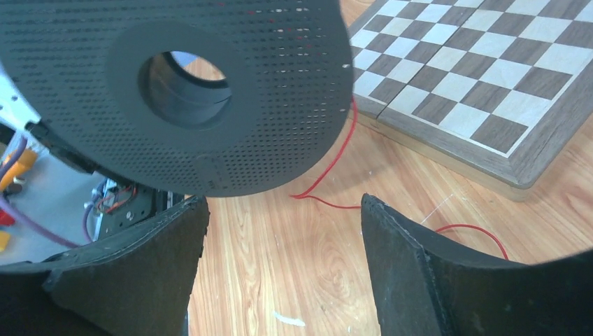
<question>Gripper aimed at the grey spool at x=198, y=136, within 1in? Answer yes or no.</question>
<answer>no</answer>
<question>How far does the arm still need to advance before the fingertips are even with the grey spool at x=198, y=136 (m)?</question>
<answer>About 0.058m.</answer>
